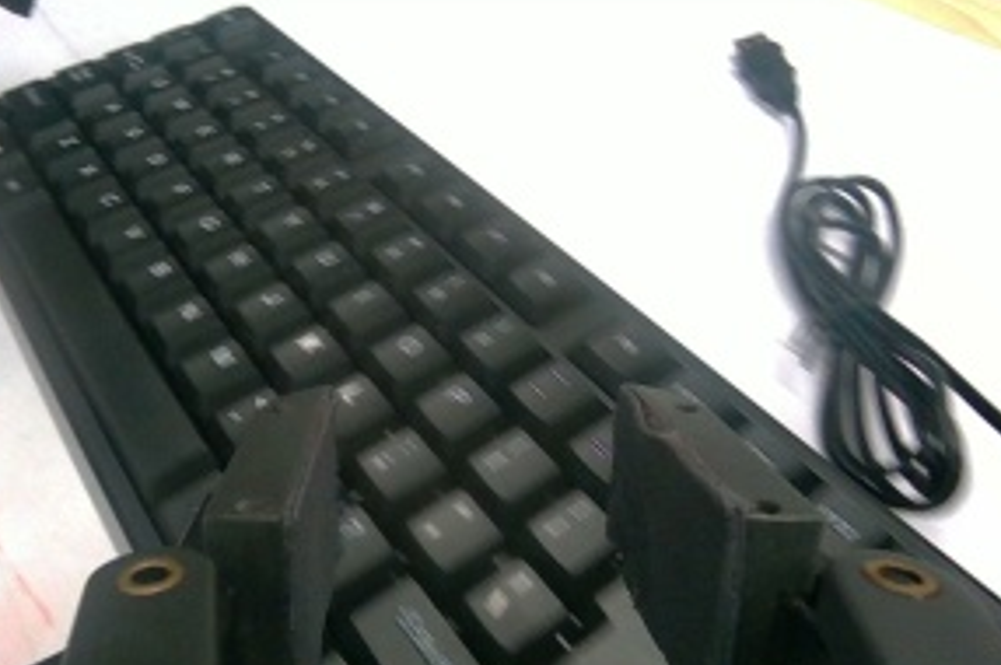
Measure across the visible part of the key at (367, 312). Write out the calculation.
Actual size ≈ 1.4 cm
Opposite edges: (344, 328), (390, 297)
Size in pixels = √((390 - 344)² + (328 - 297)²) = 55 px
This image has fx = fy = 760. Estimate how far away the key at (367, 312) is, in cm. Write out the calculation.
Depth = focal length × actual size / size in pixels = 760 × 1.4 / 55 = 19.3 cm
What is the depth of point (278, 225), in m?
0.21
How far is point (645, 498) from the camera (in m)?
0.09
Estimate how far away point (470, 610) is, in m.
0.14
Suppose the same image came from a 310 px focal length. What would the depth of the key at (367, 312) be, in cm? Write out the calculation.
Depth = focal length × actual size / size in pixels = 310 × 1.4 / 55 = 7.9 cm
